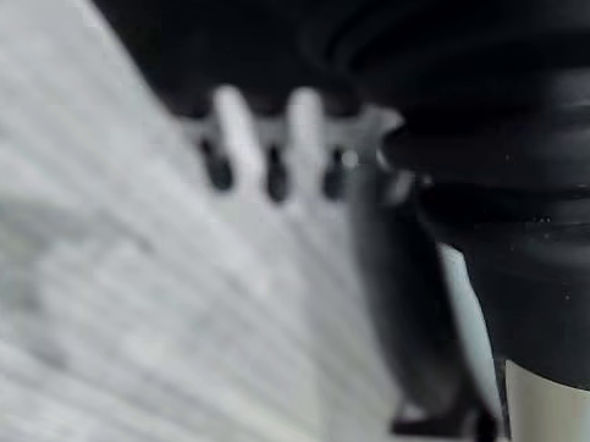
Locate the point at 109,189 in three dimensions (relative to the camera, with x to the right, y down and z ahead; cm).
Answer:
(-19.7, -3.1, 43.4)

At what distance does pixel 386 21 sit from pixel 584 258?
5.7 cm

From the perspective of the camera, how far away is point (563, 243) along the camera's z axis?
2.74 inches

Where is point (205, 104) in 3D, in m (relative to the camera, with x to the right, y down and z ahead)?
(-0.025, -0.033, 0.115)

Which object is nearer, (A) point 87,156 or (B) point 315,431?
(A) point 87,156

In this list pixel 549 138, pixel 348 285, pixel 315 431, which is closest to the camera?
pixel 549 138

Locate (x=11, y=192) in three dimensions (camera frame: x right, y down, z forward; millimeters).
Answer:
(-248, -23, 363)

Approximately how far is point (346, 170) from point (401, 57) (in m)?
0.142

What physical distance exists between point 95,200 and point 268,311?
0.280 metres

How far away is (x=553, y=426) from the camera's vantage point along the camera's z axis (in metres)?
0.097

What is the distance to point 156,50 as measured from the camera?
96mm

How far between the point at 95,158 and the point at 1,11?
0.143 meters

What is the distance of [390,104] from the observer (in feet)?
0.274

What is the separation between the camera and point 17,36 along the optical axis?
398 mm

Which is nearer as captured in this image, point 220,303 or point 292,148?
point 292,148

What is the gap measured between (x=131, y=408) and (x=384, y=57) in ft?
1.422

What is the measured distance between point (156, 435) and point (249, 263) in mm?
252

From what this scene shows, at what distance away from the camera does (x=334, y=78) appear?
0.099m

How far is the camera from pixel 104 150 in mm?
439

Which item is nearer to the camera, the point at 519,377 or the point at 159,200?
the point at 519,377

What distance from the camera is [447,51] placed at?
0.067m

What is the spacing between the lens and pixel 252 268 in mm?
577

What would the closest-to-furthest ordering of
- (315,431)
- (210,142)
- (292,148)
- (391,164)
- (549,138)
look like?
(549,138), (391,164), (210,142), (292,148), (315,431)
